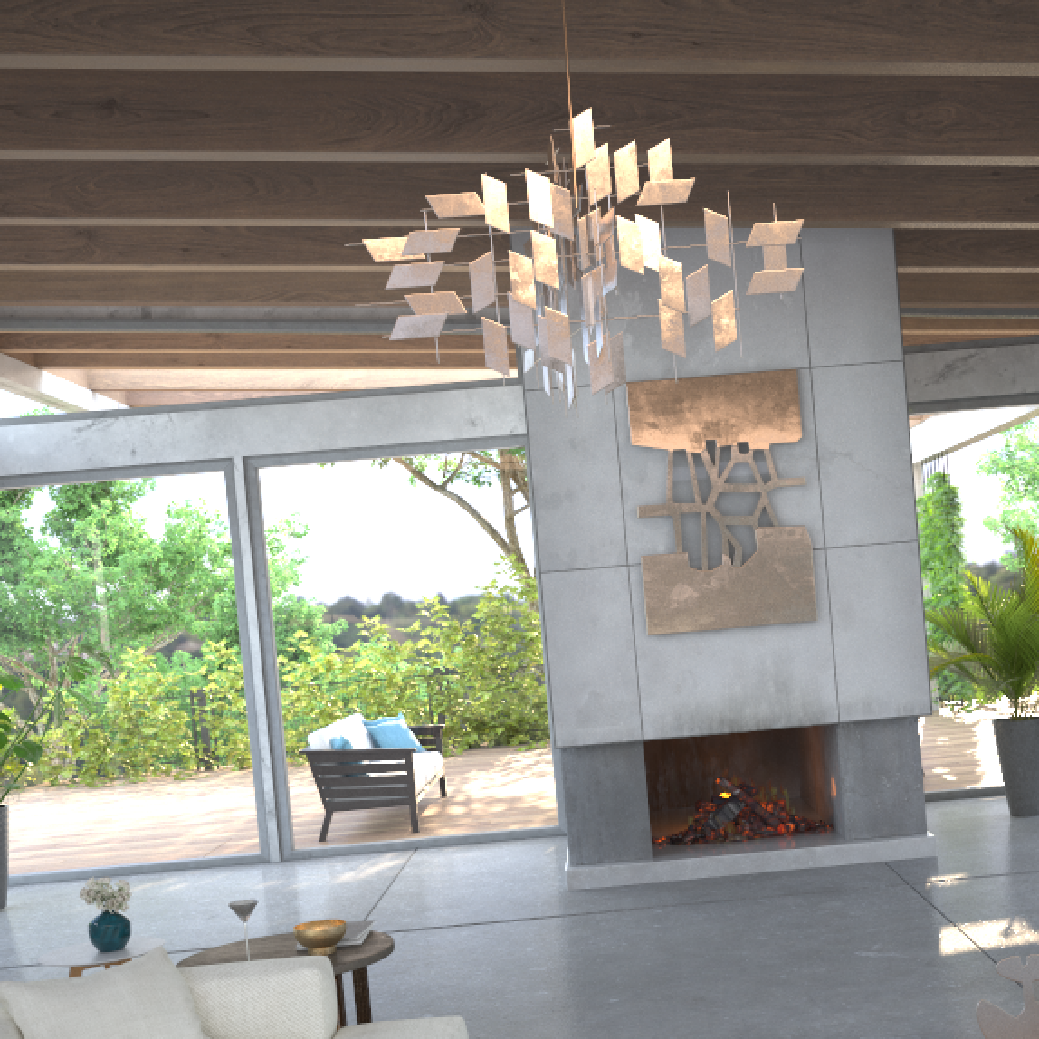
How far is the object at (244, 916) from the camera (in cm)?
522.9
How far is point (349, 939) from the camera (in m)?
5.585
